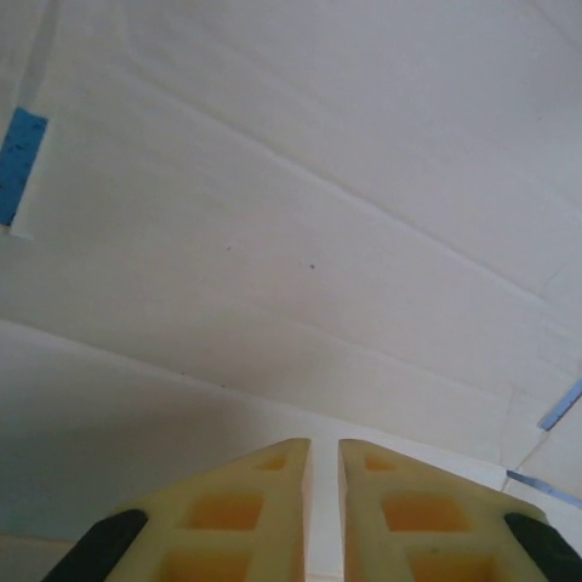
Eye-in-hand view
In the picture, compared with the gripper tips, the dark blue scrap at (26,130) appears higher.
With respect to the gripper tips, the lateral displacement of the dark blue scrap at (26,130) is 5cm to the left.
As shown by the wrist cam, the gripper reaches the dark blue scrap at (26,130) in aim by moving up.
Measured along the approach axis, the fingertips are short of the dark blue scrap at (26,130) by 1cm.
